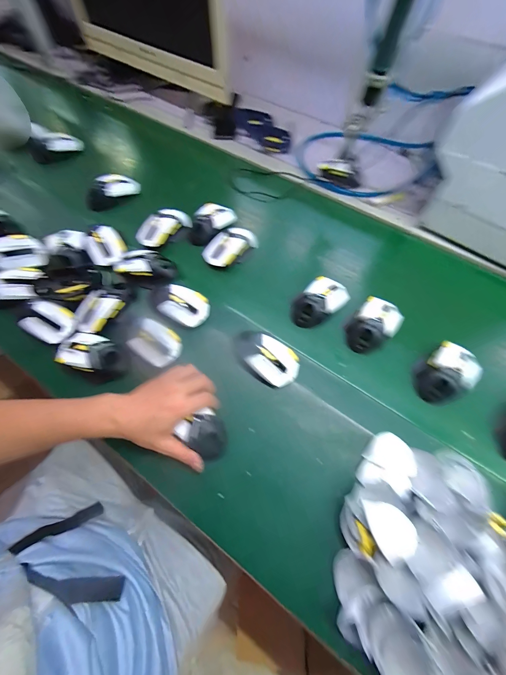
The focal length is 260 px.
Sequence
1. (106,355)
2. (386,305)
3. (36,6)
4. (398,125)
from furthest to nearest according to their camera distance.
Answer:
(36,6)
(398,125)
(386,305)
(106,355)

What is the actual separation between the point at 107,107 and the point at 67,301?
2.594 feet

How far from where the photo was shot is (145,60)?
31.74 inches

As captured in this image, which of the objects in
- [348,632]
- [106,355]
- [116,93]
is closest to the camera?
[348,632]

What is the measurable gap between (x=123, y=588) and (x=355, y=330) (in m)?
0.51

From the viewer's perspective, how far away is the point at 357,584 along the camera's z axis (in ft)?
1.02

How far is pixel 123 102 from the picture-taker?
91.6cm

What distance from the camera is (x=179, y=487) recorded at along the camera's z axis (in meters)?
0.37

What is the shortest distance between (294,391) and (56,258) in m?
0.54

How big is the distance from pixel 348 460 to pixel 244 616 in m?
0.77

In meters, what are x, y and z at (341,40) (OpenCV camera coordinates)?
(0.306, -1.025, 0.900)

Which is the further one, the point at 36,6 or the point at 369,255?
the point at 36,6

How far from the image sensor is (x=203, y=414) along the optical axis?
387mm

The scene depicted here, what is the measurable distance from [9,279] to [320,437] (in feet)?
2.08

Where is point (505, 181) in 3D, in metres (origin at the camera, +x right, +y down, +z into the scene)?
(0.426, -0.263, 0.439)

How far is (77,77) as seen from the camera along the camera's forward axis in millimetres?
1005

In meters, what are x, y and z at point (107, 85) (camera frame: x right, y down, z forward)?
(-0.518, -0.901, 0.930)

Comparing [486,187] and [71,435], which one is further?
[486,187]

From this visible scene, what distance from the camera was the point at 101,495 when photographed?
0.46m

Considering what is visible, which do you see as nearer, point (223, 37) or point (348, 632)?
point (348, 632)

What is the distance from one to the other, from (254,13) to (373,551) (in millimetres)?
1216

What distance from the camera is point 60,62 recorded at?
112.4cm

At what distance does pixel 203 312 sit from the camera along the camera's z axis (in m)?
0.47
